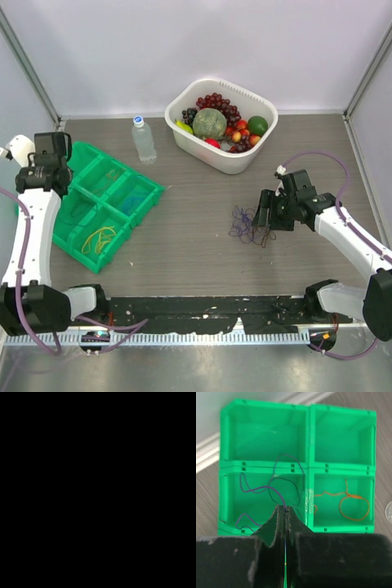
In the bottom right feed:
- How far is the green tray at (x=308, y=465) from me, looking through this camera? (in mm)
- I'd say 299 mm.
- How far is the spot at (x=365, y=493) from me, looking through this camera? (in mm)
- I'd say 378 mm.
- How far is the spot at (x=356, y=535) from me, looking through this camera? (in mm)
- I'd say 35 mm.
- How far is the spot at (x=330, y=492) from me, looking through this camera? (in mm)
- I'd say 388 mm.
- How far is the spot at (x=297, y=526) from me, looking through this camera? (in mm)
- I'd say 94 mm.
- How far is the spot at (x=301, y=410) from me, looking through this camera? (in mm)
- I'd say 301 mm.
